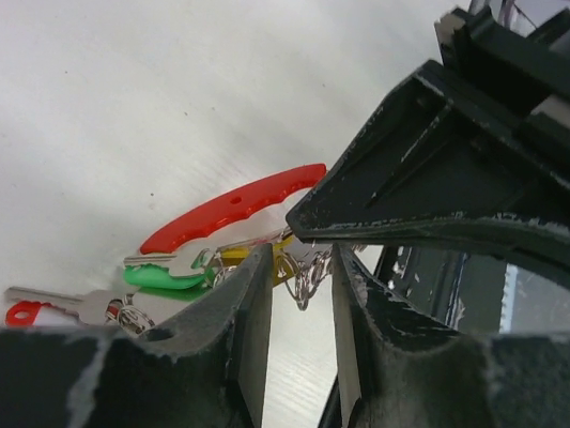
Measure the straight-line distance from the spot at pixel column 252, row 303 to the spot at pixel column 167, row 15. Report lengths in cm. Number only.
26.9
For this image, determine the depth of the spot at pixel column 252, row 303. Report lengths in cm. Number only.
9.2
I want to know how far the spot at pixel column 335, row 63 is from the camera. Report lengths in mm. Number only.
364
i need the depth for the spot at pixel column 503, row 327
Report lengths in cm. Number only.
34.1
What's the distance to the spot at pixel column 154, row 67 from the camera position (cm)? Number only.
27.4
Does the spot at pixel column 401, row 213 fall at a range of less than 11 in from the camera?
yes
